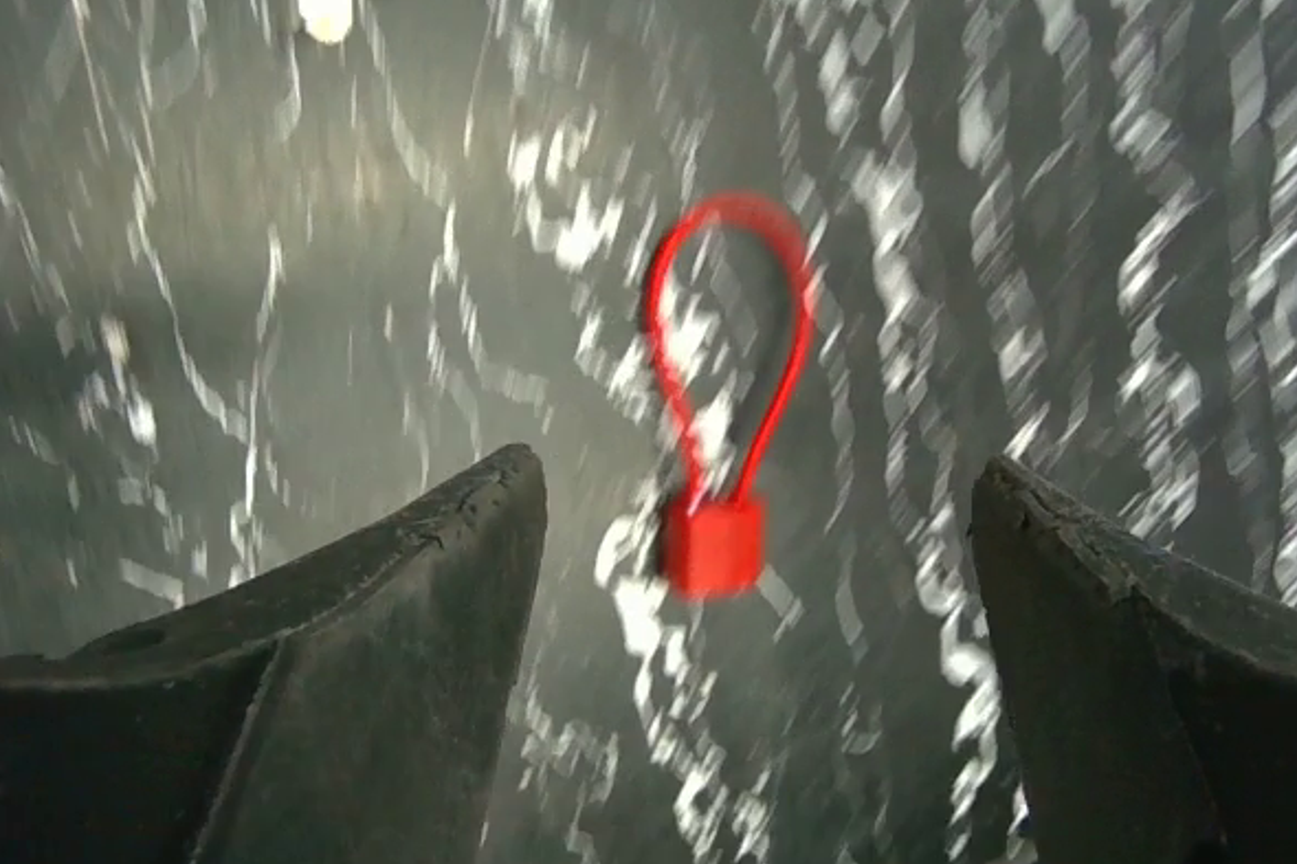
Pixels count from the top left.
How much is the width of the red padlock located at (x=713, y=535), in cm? 3.6
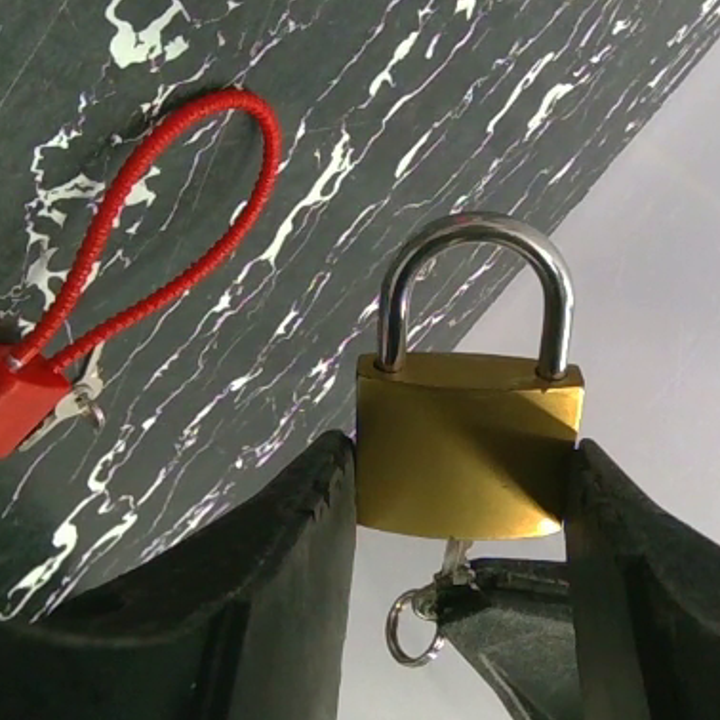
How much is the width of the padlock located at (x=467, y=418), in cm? 3.7
